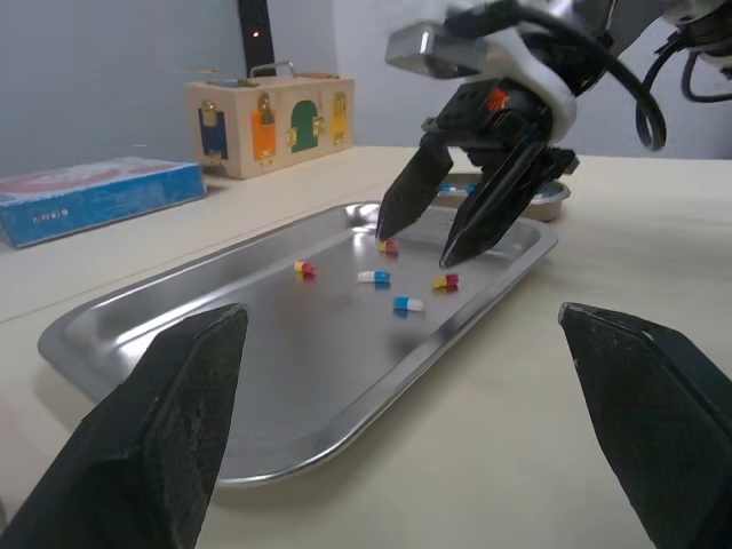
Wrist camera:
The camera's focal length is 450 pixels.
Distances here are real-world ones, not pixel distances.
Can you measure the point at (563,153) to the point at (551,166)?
0.4 inches.
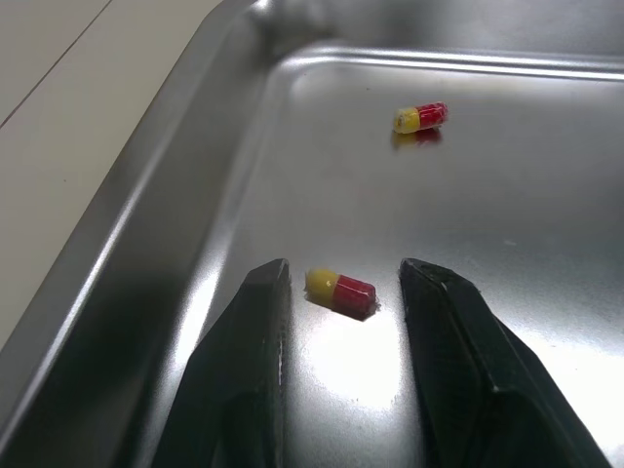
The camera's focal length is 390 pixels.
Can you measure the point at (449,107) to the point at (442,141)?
0.7 inches.
